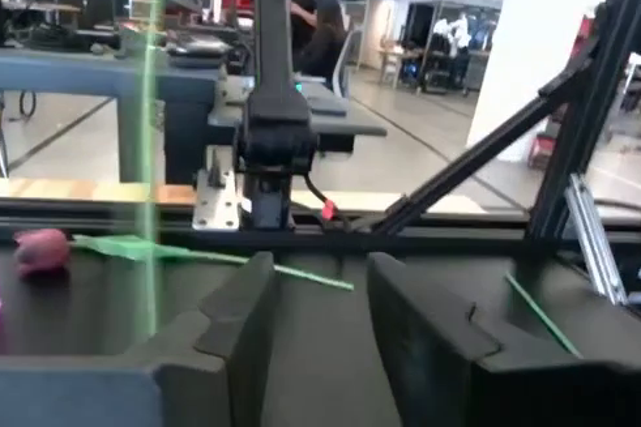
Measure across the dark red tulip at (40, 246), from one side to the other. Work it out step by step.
Actual size: about 3.9 cm
Opposite edges: (37, 229), (46, 270)
Apparent size = sqrt((46 - 37)^2 + (270 - 229)^2) = 42 px
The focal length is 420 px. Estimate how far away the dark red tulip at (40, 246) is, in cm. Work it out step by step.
Depth = focal length * actual size / apparent size = 420 * 3.9 / 42 = 39.0 cm
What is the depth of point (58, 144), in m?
3.096
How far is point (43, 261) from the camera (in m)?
0.374
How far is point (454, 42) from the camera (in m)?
4.845
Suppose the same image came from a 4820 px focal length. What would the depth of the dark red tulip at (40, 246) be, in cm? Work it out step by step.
Depth = focal length * actual size / apparent size = 4820 * 3.9 / 42 = 447.6 cm
